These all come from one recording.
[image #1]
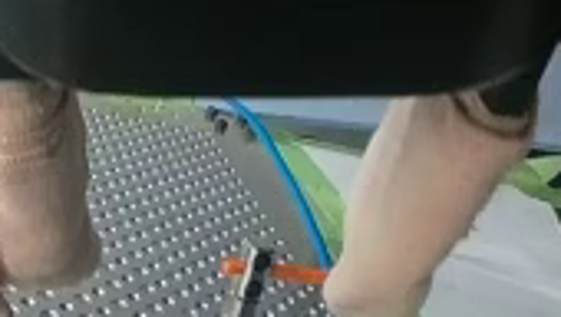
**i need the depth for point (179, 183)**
Measured from the camera, point (179, 183) is 71.7 cm away.

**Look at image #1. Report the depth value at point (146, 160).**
The z-distance from the camera to point (146, 160) is 73.9 cm.

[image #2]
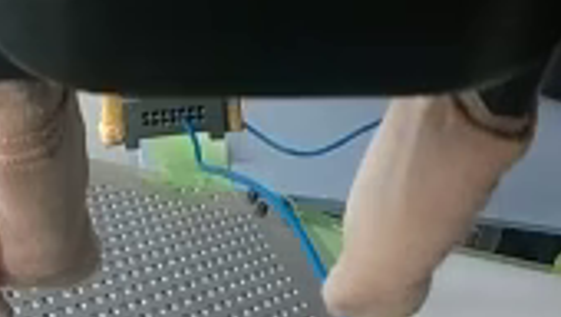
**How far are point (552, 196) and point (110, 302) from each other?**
Point (552, 196) and point (110, 302) sit about 60.2 cm from each other.

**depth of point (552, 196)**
In this image, the depth of point (552, 196) is roughly 106.1 cm.

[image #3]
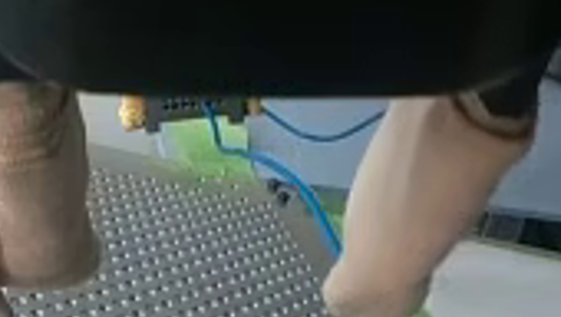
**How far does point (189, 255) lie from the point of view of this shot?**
Point (189, 255) has a depth from the camera of 67.6 cm.

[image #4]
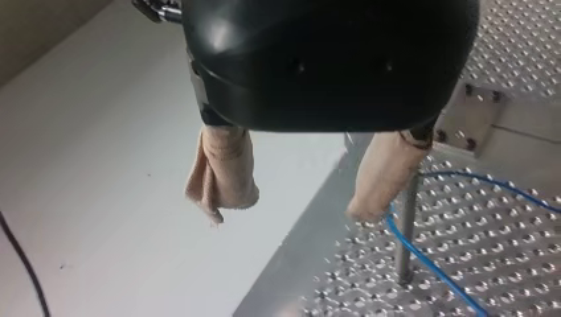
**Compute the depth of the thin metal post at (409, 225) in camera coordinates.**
Seen from the camera, the thin metal post at (409, 225) lies at a depth of 28.0 cm.

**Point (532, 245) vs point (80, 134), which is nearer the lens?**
Of point (532, 245) and point (80, 134), nearest the camera position is point (532, 245).

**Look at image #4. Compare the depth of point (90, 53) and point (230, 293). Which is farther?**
Of point (90, 53) and point (230, 293), the one farther from the camera is point (90, 53).

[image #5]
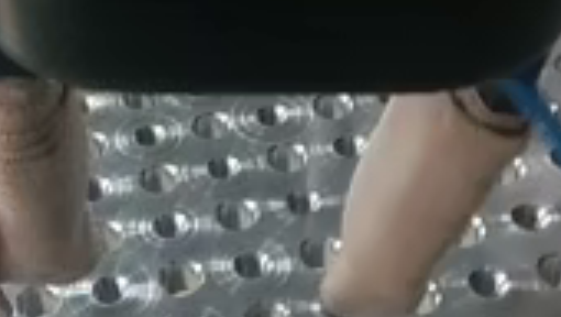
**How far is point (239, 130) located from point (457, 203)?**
Measured point to point, point (239, 130) and point (457, 203) are 9.4 cm apart.

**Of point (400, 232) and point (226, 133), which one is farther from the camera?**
Between point (226, 133) and point (400, 232), the greater distance from the camera belongs to point (226, 133).

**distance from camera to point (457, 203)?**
Along the camera's viewing axis, point (457, 203) is 14.0 cm out.

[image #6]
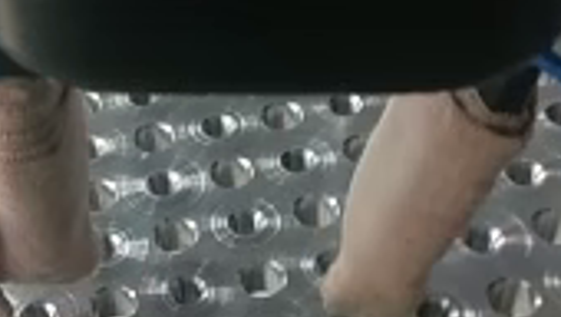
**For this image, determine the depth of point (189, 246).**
From the look of it, point (189, 246) is 19.4 cm from the camera.

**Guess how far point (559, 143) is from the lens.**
The distance from the camera to point (559, 143) is 21.4 cm.

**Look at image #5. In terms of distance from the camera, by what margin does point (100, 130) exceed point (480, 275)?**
The distance from the camera to point (100, 130) exceeds that to point (480, 275) by 3.0 cm.

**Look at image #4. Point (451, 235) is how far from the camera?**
Point (451, 235) sits 36.5 cm from the camera.

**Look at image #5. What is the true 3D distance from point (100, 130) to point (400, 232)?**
distance from point (100, 130) to point (400, 232) is roughly 10.2 cm

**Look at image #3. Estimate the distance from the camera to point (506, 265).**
Point (506, 265) lies at roughly 88.6 cm from the camera.

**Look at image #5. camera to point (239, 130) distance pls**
The distance between the camera and point (239, 130) comes out to 22.7 cm.

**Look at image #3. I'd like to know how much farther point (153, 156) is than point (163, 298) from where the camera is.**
The depth offset of point (153, 156) relative to point (163, 298) is 26.9 cm.

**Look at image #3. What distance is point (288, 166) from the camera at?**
The range from the camera to point (288, 166) is 92.2 cm.

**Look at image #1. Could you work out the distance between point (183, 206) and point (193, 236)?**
In the real scene, point (183, 206) and point (193, 236) are separated by 4.6 cm, point to point.

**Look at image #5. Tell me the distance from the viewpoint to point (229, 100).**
Point (229, 100) is at a depth of 23.4 cm.

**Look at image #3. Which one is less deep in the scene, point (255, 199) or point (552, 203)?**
From the camera's viewpoint, the closer of point (255, 199) and point (552, 203) is point (255, 199).

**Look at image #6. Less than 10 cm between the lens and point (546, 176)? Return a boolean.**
False

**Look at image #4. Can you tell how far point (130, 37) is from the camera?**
Point (130, 37) sits 204.7 cm from the camera.

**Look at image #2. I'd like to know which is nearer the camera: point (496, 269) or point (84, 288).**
Of the two, point (496, 269) and point (84, 288), the one nearest the camera is point (84, 288).

